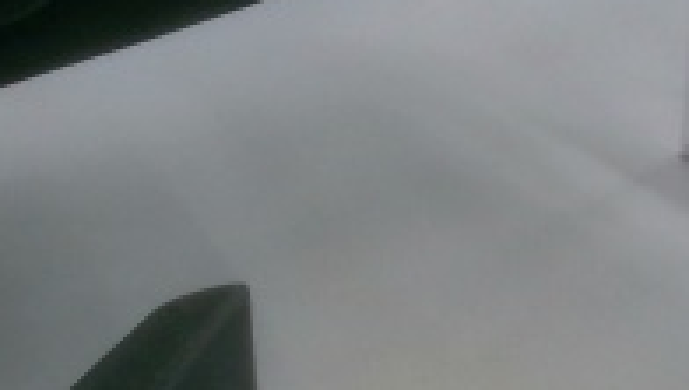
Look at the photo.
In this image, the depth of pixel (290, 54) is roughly 46.5 cm.
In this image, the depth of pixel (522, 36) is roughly 43.4 cm.
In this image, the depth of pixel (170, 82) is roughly 46.4 cm.
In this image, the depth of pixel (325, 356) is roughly 26.8 cm.
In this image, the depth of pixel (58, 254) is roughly 34.9 cm.
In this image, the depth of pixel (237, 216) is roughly 34.6 cm.
